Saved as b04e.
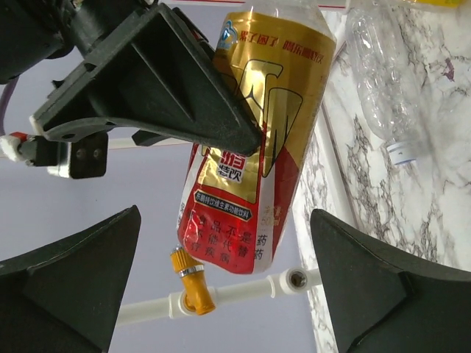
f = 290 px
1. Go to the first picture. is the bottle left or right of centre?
Right
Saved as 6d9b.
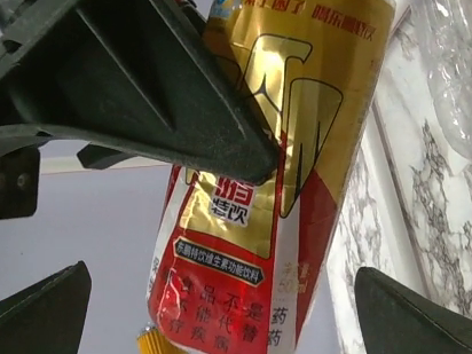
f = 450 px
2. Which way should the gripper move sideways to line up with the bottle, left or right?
Right
